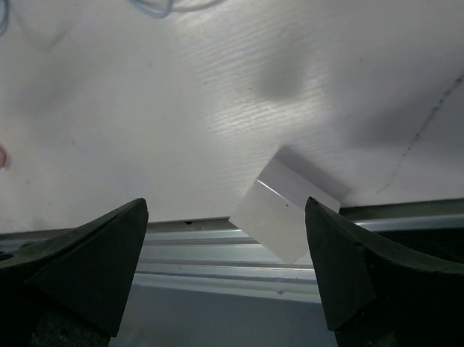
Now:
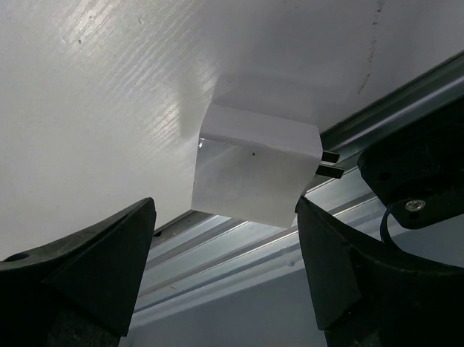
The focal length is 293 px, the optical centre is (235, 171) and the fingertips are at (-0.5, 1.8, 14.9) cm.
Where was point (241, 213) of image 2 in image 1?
[260, 238]
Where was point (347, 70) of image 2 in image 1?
[374, 175]
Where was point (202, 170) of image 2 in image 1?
[247, 199]
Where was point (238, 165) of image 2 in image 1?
[273, 207]
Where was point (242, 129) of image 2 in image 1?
[287, 185]
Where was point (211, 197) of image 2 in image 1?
[245, 218]
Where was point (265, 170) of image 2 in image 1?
[290, 218]
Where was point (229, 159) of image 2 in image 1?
[269, 201]
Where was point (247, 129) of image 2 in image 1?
[290, 186]
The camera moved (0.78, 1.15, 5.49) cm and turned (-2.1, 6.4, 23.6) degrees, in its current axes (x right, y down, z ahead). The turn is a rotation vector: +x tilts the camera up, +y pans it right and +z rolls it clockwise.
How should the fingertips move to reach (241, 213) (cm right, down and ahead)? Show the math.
In image 1: (260, 238)
Lens distortion: small
With the camera's turn undone = (260, 238) rotated by (2.1, -6.4, -23.6) degrees = (250, 218)
Disparity in x = 250 - 241 = 9 px, too small to triangulate
Estimated depth ~ 15.6 cm
Right of the camera = (x - centre x) * depth / focal length = (241 - 235) * 15.6 / 293 = 0.3 cm
Down from the camera = (y - centre y) * depth / focal length = (213 - 171) * 15.6 / 293 = 2.2 cm
Offset = (right, down, depth) - fingertips = (0.3, 2.2, 15.6) - (-0.5, 1.8, 14.9) = (0.8, 0.4, 0.7) cm
Would closing now pinch that exact spot? yes
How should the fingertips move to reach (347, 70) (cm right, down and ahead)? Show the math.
In image 1: (374, 175)
Lens distortion: small
With the camera's turn undone = (374, 175) rotated by (2.1, -6.4, -23.6) degrees = (325, 117)
Disparity in y = 117 - 70 = 47 px
Pixels from centre = 117 - 171 = -54 px
Depth = (focal length * move down - pixels from centre * move ahead) / disparity = (293 * 1.15 - (-54) * 5.49) / 47 = (336.95 - (-296.46)) / 47 = 633.41 / 47 = 13.5 cm
Right of the camera = (x - centre x) * depth / focal length = (347 - 235) * 13.5 / 293 = 5.2 cm
Down from the camera = (y - centre y) * depth / focal length = (70 - 171) * 13.5 / 293 = -4.7 cm
Offset = (right, down, depth) - fingertips = (5.2, -4.7, 13.5) - (-0.5, 1.8, 14.9) = (5.7, -6.5, -1.4) cm
Would closing now pinch that exact spot? no
